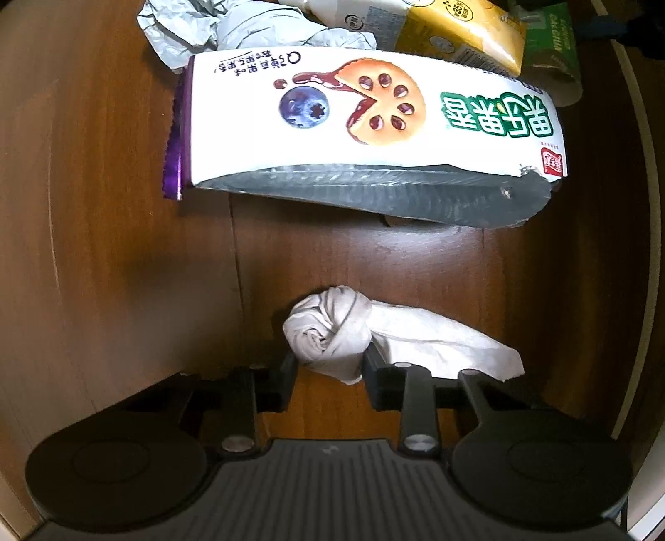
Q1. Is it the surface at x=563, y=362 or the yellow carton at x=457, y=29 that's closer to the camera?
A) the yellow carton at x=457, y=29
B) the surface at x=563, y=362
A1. A)

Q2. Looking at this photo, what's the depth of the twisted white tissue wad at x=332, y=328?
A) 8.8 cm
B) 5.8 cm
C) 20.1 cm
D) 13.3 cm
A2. D)

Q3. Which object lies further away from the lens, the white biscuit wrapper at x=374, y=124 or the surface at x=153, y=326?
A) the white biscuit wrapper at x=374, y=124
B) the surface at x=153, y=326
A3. B)

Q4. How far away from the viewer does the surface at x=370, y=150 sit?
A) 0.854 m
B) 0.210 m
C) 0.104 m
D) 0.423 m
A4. C)

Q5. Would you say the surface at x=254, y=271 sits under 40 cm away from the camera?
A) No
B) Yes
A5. B)

